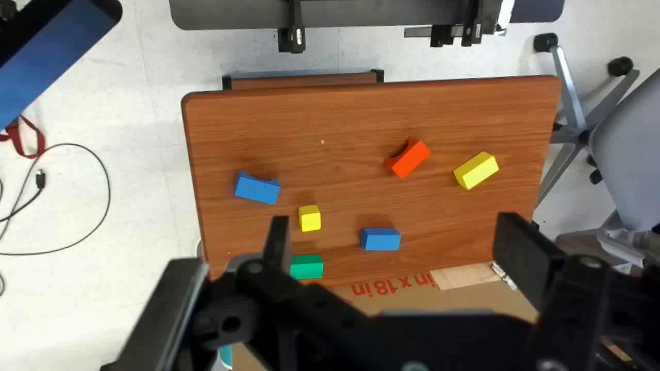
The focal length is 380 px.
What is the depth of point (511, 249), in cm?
14.9
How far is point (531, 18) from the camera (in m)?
0.615
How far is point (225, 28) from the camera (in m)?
0.503
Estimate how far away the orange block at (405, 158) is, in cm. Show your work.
Physical size: about 6.7 cm
Opposite edges: (392, 172), (423, 142)
Size in the image = sqrt((423 - 392)^2 + (172 - 142)^2) = 43 px
Distance from the camera = focal length * physical size / size in the image = 380 * 6.7 / 43 = 59.2 cm
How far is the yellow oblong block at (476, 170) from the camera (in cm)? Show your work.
Physical size: about 7.0 cm
Opposite edges: (459, 182), (495, 158)
Size in the image = sqrt((495 - 459)^2 + (182 - 158)^2) = 43 px
Distance from the camera = focal length * physical size / size in the image = 380 * 7.0 / 43 = 61.9 cm
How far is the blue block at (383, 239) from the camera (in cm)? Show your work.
Physical size: about 7.0 cm
Opposite edges: (360, 239), (400, 239)
Size in the image = 400 - 360 = 40 px
Distance from the camera = focal length * physical size / size in the image = 380 * 7.0 / 40 = 66.5 cm
